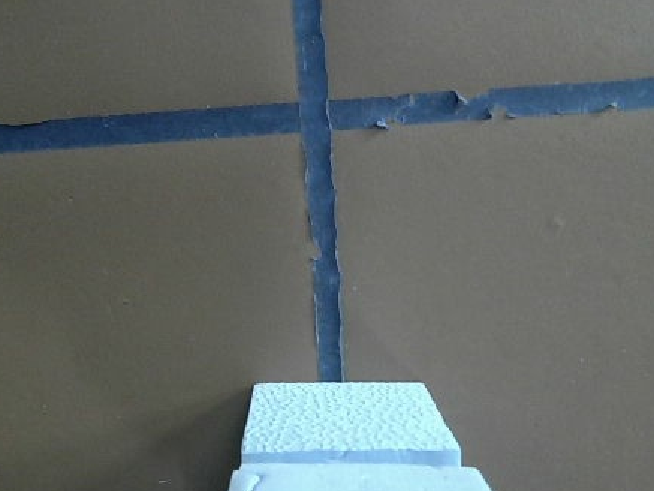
Depth to the spot at pixel <338, 354>, please. Give it in mm. Roughly is fine.
242 millimeters

From where this photo was taken, how far away is the spot at pixel <20, 464> (mm)? Roughly is fine.
242 millimeters

Depth estimate for the spot at pixel <364, 318>, please. Give it in mm. Roughly is fine.
241 millimeters

Give the depth of the spot at pixel <633, 316> relative to the camera. Give it in mm. Roughly is fine.
245 millimeters

How far do you reckon the spot at pixel <338, 354> is from the spot at pixel <600, 348> (mm)? Roughly is fine.
93 millimeters

Measure the straight-line distance from the spot at pixel <364, 318> to the spot at pixel <633, 316>. Give it in mm. Roughly is fine.
95 millimeters

